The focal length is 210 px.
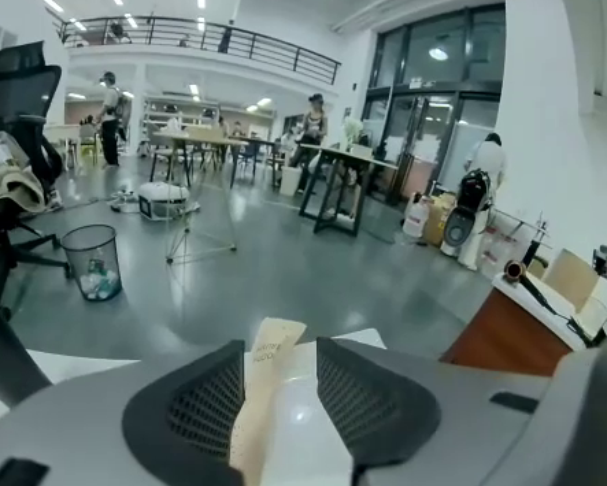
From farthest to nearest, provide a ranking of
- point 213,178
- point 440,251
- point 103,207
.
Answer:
point 213,178, point 440,251, point 103,207

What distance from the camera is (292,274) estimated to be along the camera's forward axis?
1.26 m

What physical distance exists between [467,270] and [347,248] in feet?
5.12

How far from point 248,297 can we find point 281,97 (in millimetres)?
6465

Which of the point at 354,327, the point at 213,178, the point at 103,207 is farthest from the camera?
the point at 213,178

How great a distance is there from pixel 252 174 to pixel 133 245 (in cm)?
340.8

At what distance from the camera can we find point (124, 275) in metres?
0.83

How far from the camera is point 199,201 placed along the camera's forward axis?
201.7 cm

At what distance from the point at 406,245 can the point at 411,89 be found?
12.138 ft

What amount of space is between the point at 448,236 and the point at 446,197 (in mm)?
761

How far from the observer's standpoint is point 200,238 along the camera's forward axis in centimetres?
135.2

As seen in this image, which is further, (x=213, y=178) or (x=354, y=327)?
(x=213, y=178)

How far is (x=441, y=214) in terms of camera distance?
2.51 m

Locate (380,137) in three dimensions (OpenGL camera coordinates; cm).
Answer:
(188.7, 252.0, -455.9)

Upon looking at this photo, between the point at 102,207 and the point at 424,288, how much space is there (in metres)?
2.83

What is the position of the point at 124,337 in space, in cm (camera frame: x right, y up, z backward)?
(-66.0, -36.5, -57.3)

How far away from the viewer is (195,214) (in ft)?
5.60

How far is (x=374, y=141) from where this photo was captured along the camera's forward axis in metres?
4.73

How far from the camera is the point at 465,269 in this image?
2.10 meters

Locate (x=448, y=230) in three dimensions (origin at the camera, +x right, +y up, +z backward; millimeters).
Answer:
(1748, 137, -2254)

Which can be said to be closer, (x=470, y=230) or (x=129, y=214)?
(x=129, y=214)

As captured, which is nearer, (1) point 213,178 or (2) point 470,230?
(2) point 470,230

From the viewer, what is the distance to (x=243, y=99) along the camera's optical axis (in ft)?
16.52
